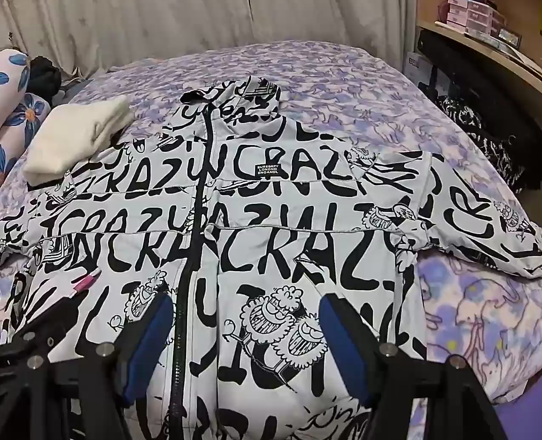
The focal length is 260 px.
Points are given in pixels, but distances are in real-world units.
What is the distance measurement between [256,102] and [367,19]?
37.76 inches

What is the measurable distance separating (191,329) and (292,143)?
15.29 inches

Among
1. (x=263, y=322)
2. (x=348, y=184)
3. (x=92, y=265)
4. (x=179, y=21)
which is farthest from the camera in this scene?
(x=179, y=21)

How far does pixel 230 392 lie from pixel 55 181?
0.636 meters

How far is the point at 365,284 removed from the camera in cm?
28.4

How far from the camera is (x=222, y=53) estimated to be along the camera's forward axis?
1006 mm

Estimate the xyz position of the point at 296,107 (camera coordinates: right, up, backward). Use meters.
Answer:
(0.070, 0.283, -0.612)

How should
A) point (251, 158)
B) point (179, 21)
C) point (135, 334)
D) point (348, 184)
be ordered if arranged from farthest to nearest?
point (179, 21)
point (251, 158)
point (348, 184)
point (135, 334)

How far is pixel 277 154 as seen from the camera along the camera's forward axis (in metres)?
0.472

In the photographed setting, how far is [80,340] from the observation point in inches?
8.59

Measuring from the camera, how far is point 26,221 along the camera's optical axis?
387 millimetres

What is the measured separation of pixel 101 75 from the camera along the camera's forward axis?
107.8 cm

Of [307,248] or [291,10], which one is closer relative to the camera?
[307,248]

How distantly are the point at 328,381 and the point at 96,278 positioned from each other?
0.323m

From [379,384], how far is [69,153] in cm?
66.5

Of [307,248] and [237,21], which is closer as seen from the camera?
[307,248]

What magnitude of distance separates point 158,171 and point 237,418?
435mm

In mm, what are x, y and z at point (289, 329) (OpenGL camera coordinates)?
(21, -110, -248)

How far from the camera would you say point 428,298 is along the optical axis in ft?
0.881

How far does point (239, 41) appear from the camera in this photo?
1.172 meters

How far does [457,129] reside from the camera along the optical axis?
1.760 ft

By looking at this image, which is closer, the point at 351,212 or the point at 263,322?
the point at 263,322

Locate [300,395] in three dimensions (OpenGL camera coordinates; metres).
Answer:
(0.029, -0.151, -0.188)
